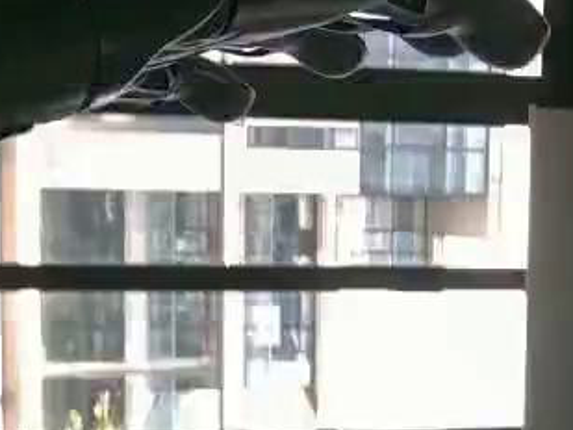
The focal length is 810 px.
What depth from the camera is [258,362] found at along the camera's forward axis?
7.586 ft

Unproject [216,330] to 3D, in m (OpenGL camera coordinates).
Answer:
(-0.197, -0.334, -2.310)

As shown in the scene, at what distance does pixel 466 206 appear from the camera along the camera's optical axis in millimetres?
2281

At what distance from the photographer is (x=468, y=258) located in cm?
228.8

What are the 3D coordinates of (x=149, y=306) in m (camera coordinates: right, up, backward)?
(-0.386, -0.264, -2.310)

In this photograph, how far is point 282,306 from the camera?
7.568ft

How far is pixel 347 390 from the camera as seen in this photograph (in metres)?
2.31

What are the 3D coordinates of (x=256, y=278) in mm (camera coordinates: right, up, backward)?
(-80, -185, -2305)

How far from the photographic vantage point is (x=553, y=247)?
2048 mm

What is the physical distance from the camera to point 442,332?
90.65 inches

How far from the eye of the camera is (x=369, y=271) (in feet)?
7.53

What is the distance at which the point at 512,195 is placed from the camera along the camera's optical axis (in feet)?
7.46
